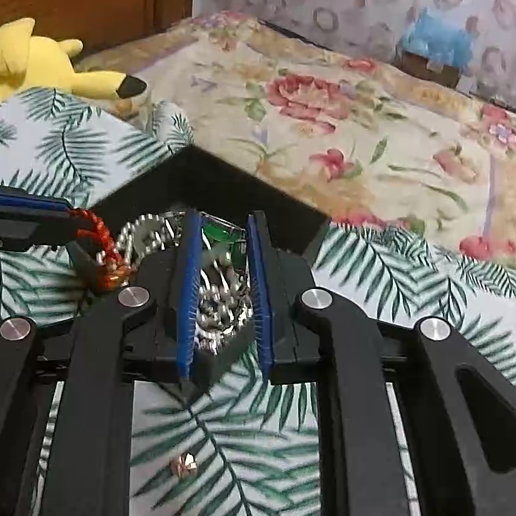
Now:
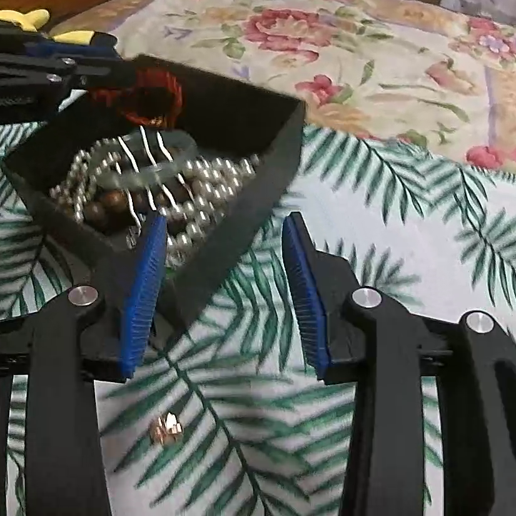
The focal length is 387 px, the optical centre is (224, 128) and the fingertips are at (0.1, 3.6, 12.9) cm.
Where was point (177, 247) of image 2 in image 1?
[210, 323]
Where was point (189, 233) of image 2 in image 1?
[220, 312]
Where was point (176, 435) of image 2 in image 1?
[192, 470]
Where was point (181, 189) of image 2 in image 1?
[216, 274]
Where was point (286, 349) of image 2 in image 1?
[286, 413]
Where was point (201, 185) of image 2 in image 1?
[233, 273]
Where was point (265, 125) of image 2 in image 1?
[292, 229]
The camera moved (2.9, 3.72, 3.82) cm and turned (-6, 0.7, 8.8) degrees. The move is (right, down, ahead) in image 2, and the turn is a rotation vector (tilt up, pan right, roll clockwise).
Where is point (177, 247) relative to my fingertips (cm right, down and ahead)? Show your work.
Match in image 1: (210, 323)
Lens distortion: large, but it has little effect on this depth
Without the rotation = (210, 323) rotated by (6, -0.7, -8.8) degrees = (232, 275)
Parallax in x = 232 - 177 = 55 px
Pixels from centre = 232 - 224 = 8 px
Depth = (focal length × move right - pixels from centre × move ahead) / parallax = (387 × 2.9 - 8 × 3.82) / 55 = (1122.3 - 30.56) / 55 = 1091.74 / 55 = 19.8 cm
Right of the camera ≈ -2.5 cm
Down from the camera ≈ 6.4 cm
Offset = (right, down, depth) - fingertips = (-2.5, 6.4, 19.8) - (0.1, 3.6, 12.9) = (-2.6, 2.8, 6.9) cm
Between the fingers? no
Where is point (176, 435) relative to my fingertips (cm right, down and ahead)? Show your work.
Match in image 1: (192, 470)
Lens distortion: too large to triangulate
Depth ≈ 13.0 cm
Right of the camera ≈ -2.1 cm
Down from the camera ≈ 13.6 cm
Offset = (right, down, depth) - fingertips = (-2.1, 13.6, 13.0) - (0.1, 3.6, 12.9) = (-2.2, 10.0, 0.1) cm
Between the fingers? no
